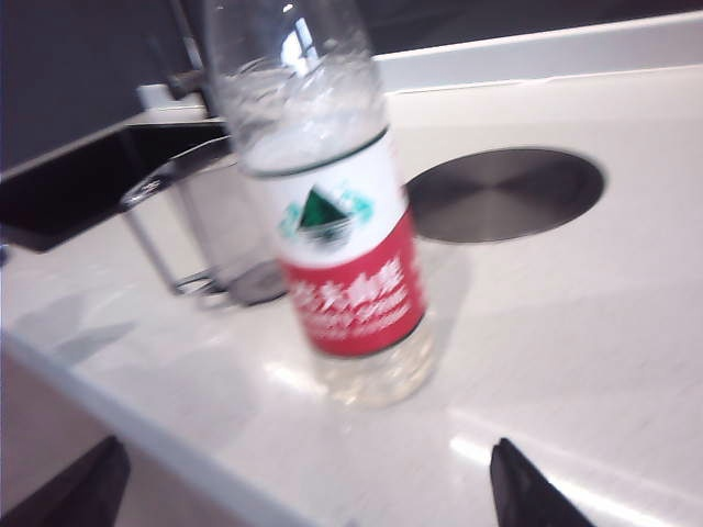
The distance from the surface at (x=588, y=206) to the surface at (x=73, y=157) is 85.5cm.
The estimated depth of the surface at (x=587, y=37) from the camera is 57.8cm.
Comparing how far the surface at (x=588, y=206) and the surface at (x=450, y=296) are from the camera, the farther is the surface at (x=588, y=206).
